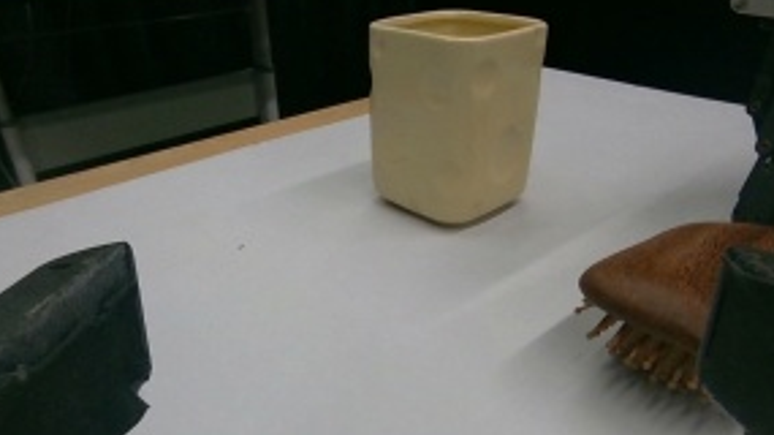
**Would you say the cup at (457, 58) is wider than 7.6 in?
(a) No
(b) Yes**
(a) No

**From the camera's point of view, which is nearer: the brush at (647, 284) or the cup at (457, 58)?
(a) the brush
(b) the cup**
(a) the brush

